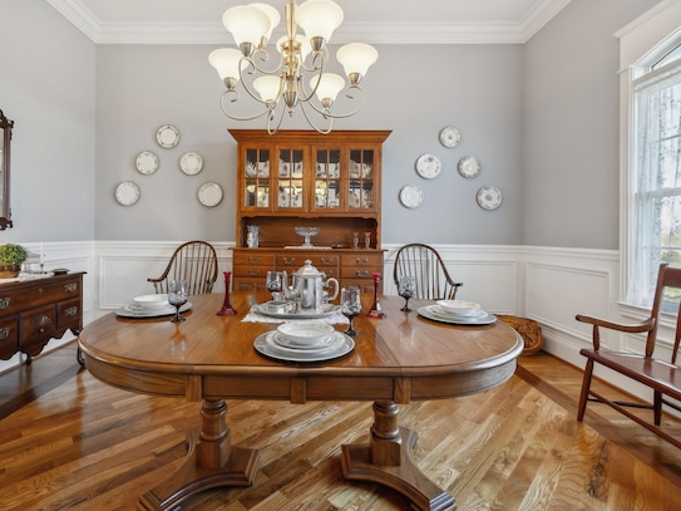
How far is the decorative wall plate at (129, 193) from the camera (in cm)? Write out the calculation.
Edges: (114, 193), (141, 193)
Actual span ≈ 28.9 cm
Apparent span = 141 − 114 = 27 px
Focal length ≈ 340 px
Distance from the camera = focal length × actual span / apparent span = 340 × 28.9 / 27 = 363.9 cm
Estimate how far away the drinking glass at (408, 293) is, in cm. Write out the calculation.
Edges: (404, 275), (410, 311)
Actual span ≈ 17.4 cm
Apparent span = √((410 − 404)² + (311 − 275)²) = 36 px
Distance from the camera = focal length × actual span / apparent span = 340 × 17.4 / 36 = 164.3 cm
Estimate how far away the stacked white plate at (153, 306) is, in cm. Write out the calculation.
Edges: (114, 310), (191, 304)
Actual span ≈ 33.9 cm
Apparent span = √((191 − 114)² + (310 − 304)²) = 77 px
Distance from the camera = focal length × actual span / apparent span = 340 × 33.9 / 77 = 149.7 cm
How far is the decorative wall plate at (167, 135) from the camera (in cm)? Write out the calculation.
Edges: (155, 136), (180, 136)
Actual span ≈ 27.2 cm
Apparent span = 180 − 155 = 25 px
Distance from the camera = focal length × actual span / apparent span = 340 × 27.2 / 25 = 369.9 cm
